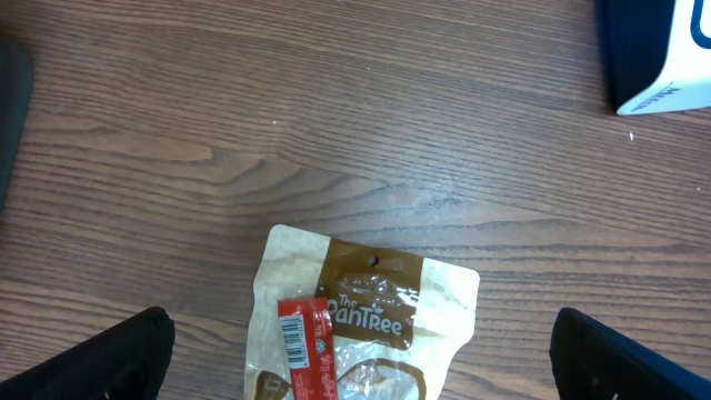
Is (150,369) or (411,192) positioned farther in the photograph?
(411,192)

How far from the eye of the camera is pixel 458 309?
9.98 inches

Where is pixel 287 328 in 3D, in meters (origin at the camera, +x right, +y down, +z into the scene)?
(-0.044, 0.081, 0.230)

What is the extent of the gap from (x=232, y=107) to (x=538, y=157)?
23.4 cm

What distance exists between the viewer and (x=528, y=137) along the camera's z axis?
0.900ft

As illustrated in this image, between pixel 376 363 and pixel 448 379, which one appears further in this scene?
pixel 448 379

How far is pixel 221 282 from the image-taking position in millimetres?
262

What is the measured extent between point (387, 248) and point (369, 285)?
3.2 centimetres

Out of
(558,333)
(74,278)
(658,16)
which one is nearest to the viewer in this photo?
(558,333)

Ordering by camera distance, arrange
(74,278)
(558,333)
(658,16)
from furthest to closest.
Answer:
1. (74,278)
2. (658,16)
3. (558,333)

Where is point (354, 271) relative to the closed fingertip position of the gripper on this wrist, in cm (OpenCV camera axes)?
(0.0, 1.5, 15.6)

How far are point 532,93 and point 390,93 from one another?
110 millimetres

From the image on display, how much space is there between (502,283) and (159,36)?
0.32 m

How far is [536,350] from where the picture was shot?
26.6 centimetres

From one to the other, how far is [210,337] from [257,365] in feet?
0.13

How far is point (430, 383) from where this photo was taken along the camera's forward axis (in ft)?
0.82

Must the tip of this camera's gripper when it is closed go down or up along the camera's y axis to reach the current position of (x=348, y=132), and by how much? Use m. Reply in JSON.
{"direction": "up", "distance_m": 0.085}

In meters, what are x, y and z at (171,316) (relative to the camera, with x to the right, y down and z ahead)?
(-0.133, 0.083, 0.259)

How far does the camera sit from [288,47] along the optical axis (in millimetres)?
273

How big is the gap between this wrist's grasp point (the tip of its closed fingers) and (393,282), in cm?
15.9

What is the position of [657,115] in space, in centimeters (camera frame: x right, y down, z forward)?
(23.4, -6.7, 27.7)

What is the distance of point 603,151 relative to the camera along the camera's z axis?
0.28 m

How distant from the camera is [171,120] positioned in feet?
0.88

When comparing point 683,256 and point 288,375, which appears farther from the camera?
point 683,256

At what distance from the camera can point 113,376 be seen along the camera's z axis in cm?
7.4

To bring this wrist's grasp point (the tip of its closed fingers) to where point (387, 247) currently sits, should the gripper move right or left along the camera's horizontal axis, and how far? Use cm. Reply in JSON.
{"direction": "right", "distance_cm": 2.4}

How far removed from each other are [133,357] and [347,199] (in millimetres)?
196
